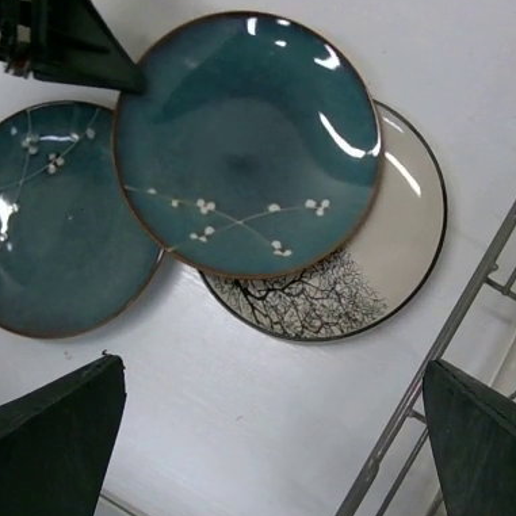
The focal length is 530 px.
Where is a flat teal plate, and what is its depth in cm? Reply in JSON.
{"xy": [44, 217], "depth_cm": 47.8}
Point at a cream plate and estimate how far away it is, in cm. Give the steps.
Location: (397, 245)
Edges: (262, 331), (436, 158)
Span in the image = sqrt((436 - 262)^2 + (331 - 158)^2) = 245 px
True span: about 20.6 cm
Depth = focal length * true span / span in the image = 530 * 20.6 / 245 = 44.6 cm
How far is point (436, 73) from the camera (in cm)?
45.9
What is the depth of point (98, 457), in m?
0.129
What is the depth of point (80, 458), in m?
0.119
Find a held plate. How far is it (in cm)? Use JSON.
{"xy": [247, 144], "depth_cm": 44.8}
